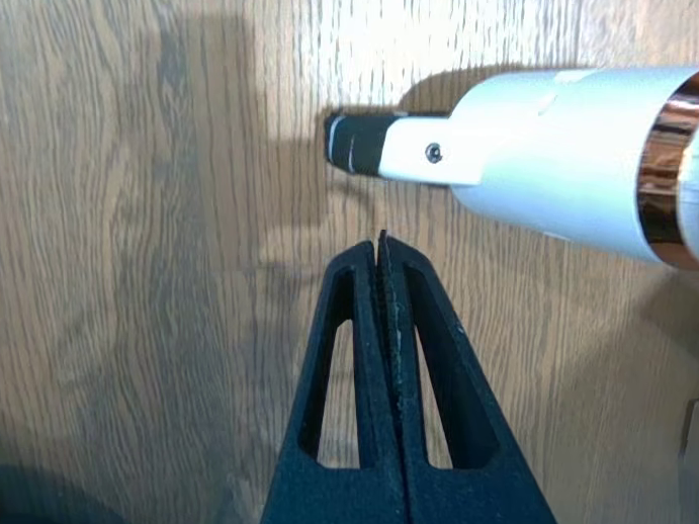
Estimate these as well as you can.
- Work out how far point (19, 146) is from the camera's viewpoint. Answer in a sentence.
- The depth of point (19, 146) is 17.0 inches.
- If I drew a straight line from point (637, 438) to point (608, 518), how long would it be? Answer in a sentence.
- The estimated distance from point (608, 518) to point (637, 438) is 3.0 inches.
- Does the gap between the lens and point (195, 469) exceed 41 inches?
- no
- Taking 10 inches as the threshold, is point (637, 438) beyond it from the camera?
- yes
- what is distance of point (185, 207) to the camera
Answer in a sentence.
- Judging by eye, point (185, 207) is 17.6 inches from the camera.
- How far apart, point to point, are point (19, 146) and point (195, 469)? Answer in a sentence.
- A straight line from point (19, 146) to point (195, 469) would be 10.7 inches long.
